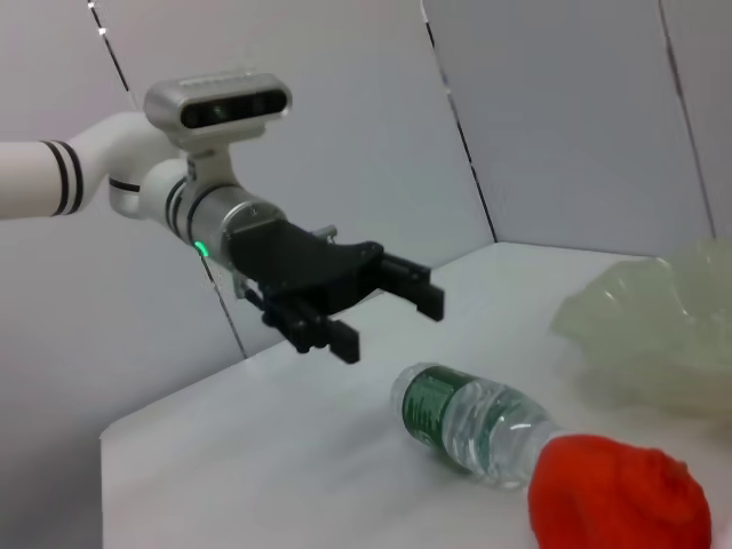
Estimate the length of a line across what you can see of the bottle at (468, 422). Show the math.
Physical size ≈ 5.8 cm
Opposite edges: (448, 455), (495, 382)
Size in the image = sqrt((495 - 448)^2 + (455 - 382)^2) = 87 px
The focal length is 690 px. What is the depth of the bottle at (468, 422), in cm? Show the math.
Distance = focal length * physical size / size in the image = 690 * 5.8 / 87 = 46.0 cm
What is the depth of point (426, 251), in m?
1.010
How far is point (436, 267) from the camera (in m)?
1.018
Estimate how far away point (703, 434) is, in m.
0.434
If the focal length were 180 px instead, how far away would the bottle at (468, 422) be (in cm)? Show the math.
Distance = focal length * physical size / size in the image = 180 * 5.8 / 87 = 12.0 cm
